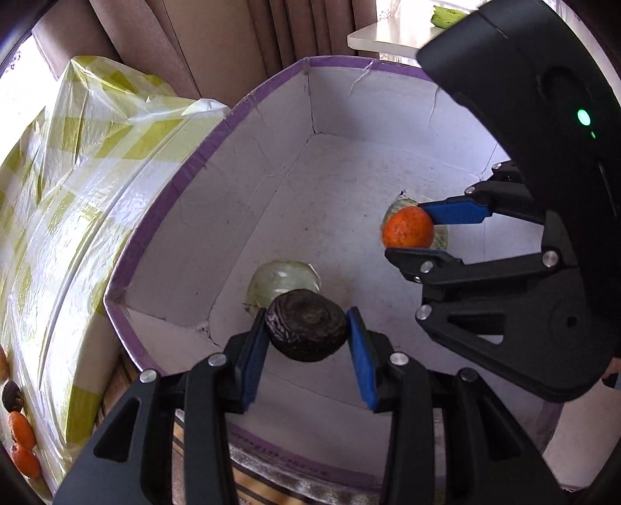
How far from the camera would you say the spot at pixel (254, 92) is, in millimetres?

169

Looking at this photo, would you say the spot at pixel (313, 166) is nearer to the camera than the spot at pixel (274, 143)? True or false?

false

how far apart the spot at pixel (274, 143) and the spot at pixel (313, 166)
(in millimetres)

63

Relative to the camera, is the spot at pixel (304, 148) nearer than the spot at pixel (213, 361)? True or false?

false

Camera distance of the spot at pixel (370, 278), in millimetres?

207

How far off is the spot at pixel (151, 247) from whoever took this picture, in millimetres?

125

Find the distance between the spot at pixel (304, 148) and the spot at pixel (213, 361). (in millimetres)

281

